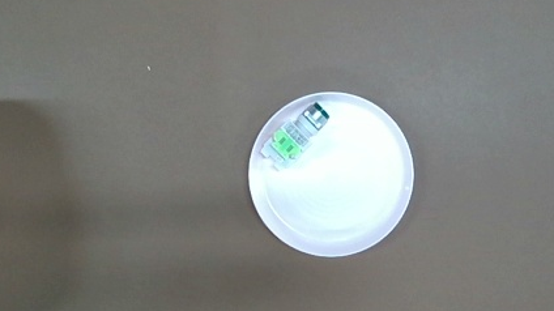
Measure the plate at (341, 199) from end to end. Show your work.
Physical size ≈ 18.5 cm
Edge pixels: (248, 175), (413, 175)
Size in pixels = 413 − 248 = 165 px
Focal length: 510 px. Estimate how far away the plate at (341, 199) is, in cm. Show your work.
Depth = focal length × physical size / size in pixels = 510 × 18.5 / 165 = 57.2 cm
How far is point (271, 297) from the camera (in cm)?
60.0
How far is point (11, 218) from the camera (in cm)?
59.4
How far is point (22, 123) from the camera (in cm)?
58.1
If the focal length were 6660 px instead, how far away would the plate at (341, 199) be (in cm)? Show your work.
Depth = focal length × physical size / size in pixels = 6660 × 18.5 / 165 = 746.7 cm
